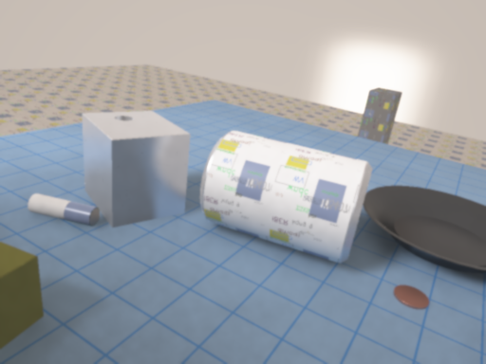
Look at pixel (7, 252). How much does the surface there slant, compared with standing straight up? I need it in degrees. 90
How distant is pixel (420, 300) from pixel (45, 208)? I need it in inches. 10
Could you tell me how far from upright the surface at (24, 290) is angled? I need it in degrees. 0
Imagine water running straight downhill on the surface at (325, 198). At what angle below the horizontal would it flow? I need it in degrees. 60
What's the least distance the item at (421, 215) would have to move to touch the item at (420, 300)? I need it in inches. 1
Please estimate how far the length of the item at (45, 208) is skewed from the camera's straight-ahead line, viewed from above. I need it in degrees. 80
